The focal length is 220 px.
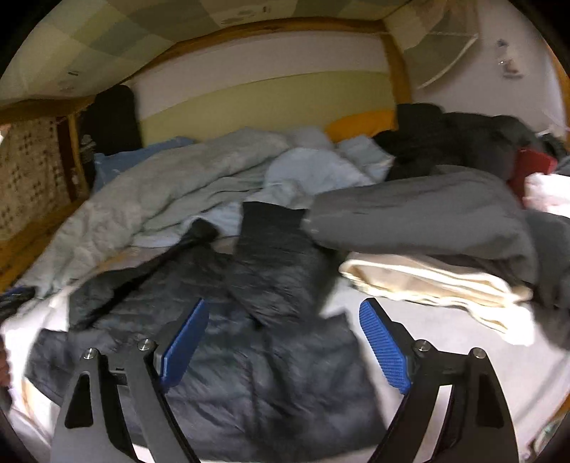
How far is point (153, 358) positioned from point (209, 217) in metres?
0.58

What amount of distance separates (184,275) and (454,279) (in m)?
0.46

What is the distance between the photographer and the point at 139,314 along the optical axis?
0.31 meters

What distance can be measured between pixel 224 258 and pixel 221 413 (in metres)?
0.33

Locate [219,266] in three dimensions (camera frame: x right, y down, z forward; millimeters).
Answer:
(-131, 68, 422)

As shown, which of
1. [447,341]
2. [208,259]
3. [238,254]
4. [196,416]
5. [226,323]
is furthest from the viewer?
[208,259]

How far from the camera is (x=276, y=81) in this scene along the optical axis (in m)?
0.94

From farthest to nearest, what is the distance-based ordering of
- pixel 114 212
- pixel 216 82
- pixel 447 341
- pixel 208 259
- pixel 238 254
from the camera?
pixel 216 82, pixel 114 212, pixel 208 259, pixel 238 254, pixel 447 341

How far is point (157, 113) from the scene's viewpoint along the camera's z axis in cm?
92.4

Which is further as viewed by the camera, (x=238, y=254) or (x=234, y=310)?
(x=238, y=254)

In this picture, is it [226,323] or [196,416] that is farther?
[226,323]

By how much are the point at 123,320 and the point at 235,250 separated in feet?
0.84

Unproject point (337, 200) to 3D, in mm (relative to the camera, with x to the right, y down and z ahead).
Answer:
(84, -49, 340)

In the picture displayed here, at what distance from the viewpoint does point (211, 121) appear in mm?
988

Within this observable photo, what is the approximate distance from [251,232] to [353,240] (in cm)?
22.8

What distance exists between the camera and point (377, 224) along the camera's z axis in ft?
0.85

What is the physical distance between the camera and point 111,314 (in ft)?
1.01

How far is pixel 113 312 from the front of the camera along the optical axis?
31.2cm

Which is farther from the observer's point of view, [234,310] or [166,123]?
[166,123]

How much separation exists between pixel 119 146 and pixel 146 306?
1.10 metres

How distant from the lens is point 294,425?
127 millimetres

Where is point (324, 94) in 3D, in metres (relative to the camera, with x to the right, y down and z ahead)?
(0.209, -0.724, 0.983)

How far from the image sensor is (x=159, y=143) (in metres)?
0.96
